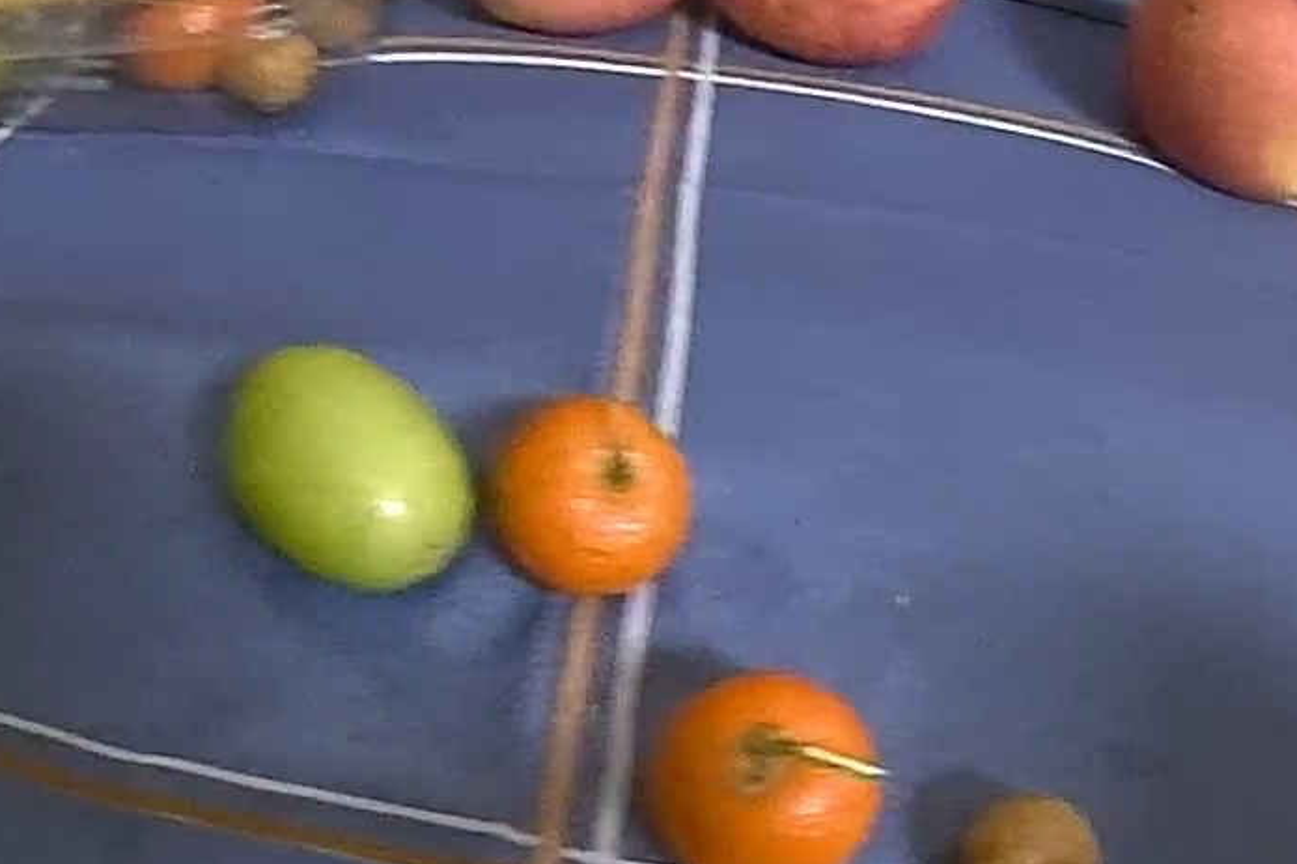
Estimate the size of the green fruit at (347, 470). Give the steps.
True size ≈ 5.1 cm
Endpoints: (238, 389), (456, 552)
Size in the image = √((456 - 238)² + (552 - 389)²) = 272 px
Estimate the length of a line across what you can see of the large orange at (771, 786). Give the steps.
True size ≈ 3.7 cm
Endpoints: (661, 731), (866, 834)
Size in the image = √((866 - 661)² + (834 - 731)²) = 229 px
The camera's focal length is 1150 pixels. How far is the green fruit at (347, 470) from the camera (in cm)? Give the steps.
Distance from the camera = focal length × true size / size in the image = 1150 × 5.1 / 272 = 21.6 cm
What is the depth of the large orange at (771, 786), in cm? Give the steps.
Distance from the camera = focal length × true size / size in the image = 1150 × 3.7 / 229 = 18.6 cm
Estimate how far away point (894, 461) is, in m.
0.231
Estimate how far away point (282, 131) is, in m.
0.298
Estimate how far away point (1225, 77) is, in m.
0.247
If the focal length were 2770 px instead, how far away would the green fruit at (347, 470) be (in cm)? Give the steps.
Distance from the camera = focal length × true size / size in the image = 2770 × 5.1 / 272 = 51.9 cm
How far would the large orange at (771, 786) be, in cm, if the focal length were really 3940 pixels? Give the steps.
Distance from the camera = focal length × true size / size in the image = 3940 × 3.7 / 229 = 63.7 cm
